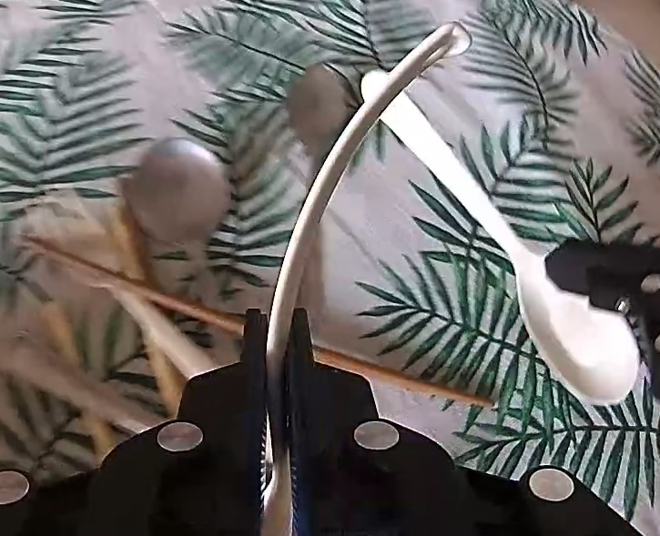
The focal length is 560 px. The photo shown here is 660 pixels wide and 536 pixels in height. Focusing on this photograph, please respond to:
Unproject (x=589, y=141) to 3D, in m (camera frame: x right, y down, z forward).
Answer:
(0.157, -0.070, 0.304)

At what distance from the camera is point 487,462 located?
0.685 feet

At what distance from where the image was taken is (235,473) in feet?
0.27

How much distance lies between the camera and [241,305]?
0.762ft

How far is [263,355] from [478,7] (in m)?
0.34

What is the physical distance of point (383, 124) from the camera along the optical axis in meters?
0.29

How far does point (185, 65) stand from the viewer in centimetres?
30.3

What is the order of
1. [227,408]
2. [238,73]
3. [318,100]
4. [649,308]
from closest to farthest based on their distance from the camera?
[227,408], [649,308], [318,100], [238,73]

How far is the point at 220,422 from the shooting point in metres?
0.09

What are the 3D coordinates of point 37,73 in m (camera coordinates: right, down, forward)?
(-0.176, -0.114, 0.290)

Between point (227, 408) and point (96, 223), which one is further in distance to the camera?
point (96, 223)

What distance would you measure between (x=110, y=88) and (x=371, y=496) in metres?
0.28

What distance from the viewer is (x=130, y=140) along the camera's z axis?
0.27 m

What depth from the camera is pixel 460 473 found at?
79mm

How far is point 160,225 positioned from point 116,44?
0.15 meters

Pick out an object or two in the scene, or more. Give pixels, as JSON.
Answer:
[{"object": "white ladle", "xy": [323, 178]}]

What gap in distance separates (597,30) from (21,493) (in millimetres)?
446

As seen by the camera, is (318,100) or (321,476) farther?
(318,100)
